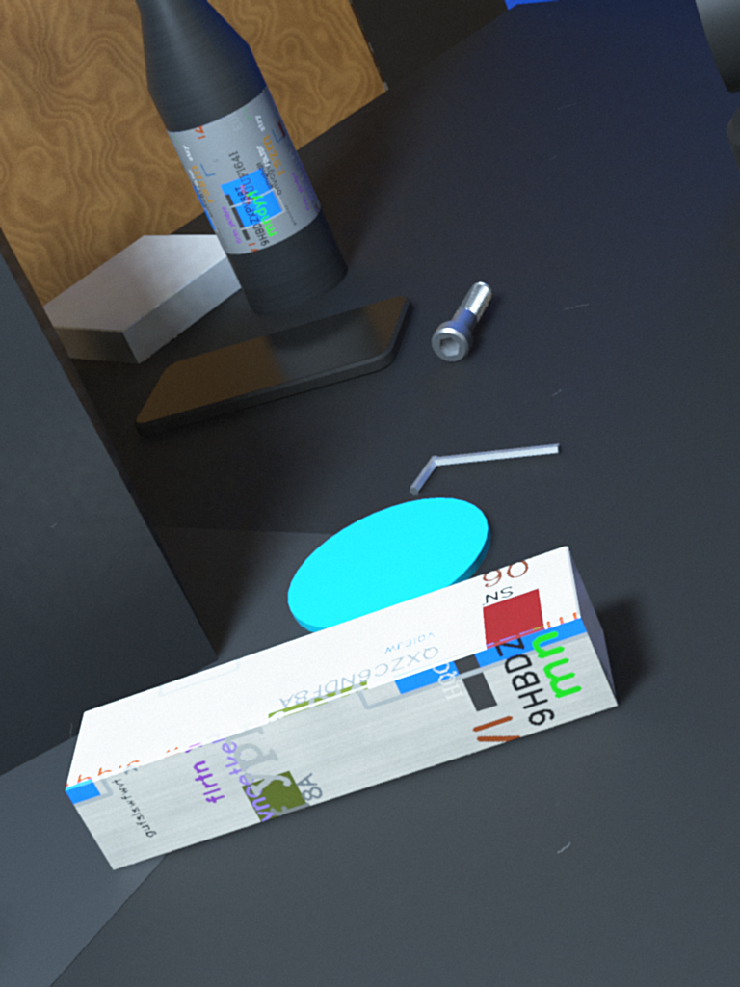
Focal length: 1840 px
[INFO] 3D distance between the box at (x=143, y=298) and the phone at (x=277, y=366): 0.164 meters.
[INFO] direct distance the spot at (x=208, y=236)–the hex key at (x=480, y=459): 0.400 meters.
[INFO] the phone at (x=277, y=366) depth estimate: 0.941 meters.
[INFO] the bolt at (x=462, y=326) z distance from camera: 0.873 meters.
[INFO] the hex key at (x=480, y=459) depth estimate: 0.779 meters.
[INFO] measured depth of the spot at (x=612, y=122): 1.079 meters.
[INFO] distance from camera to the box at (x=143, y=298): 1.072 meters.
